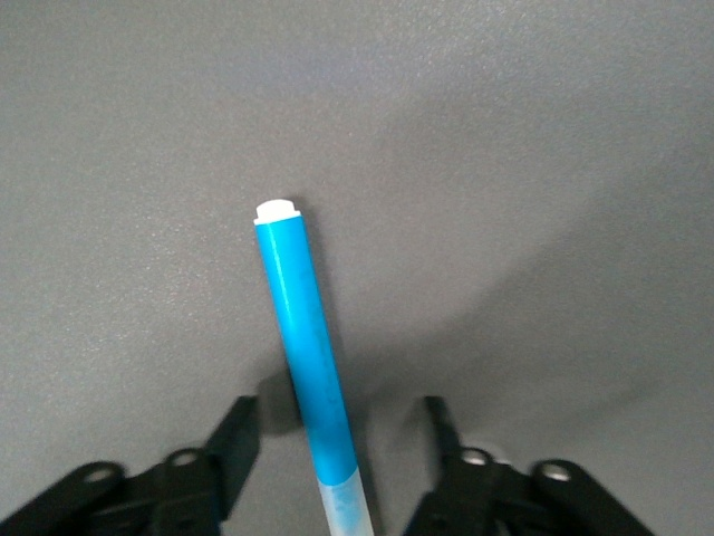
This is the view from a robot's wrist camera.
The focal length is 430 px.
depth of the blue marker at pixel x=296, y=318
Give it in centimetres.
14.0 cm
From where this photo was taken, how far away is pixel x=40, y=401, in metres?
0.159 m
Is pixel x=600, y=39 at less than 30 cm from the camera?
Yes
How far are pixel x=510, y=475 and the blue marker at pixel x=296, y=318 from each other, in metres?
0.076 m
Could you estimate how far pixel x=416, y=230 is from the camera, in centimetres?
14.6 cm
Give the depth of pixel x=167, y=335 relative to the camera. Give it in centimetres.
15.4 cm
